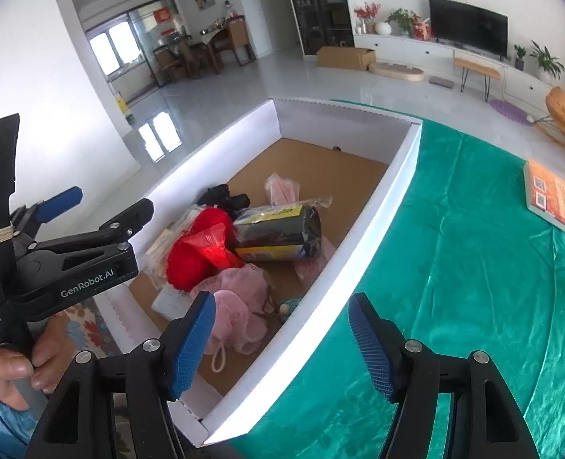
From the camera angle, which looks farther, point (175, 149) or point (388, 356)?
point (175, 149)

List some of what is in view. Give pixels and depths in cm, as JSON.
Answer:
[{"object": "black-and-yellow roll", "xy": [278, 234], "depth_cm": 28.1}, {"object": "green cloth", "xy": [464, 270], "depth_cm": 25.2}]

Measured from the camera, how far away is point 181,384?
6.3cm

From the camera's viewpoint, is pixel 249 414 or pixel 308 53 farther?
pixel 308 53

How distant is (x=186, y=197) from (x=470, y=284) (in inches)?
18.37

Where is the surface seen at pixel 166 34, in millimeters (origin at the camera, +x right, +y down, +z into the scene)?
(-2087, -3546, 3121)

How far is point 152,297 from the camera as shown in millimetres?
351

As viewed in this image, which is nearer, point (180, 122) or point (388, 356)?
point (388, 356)

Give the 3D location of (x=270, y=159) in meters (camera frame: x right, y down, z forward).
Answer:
(-0.023, -0.134, 0.468)

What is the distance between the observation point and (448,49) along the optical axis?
152.3 centimetres

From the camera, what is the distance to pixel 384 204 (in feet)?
0.774

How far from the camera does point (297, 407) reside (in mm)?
204

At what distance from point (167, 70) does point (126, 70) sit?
0.798 meters

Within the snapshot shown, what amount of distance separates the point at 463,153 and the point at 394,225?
0.846 feet

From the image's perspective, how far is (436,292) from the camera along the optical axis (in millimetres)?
247

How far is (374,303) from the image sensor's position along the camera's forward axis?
0.259m

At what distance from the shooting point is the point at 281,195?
0.387 meters

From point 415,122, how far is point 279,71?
291.1 centimetres
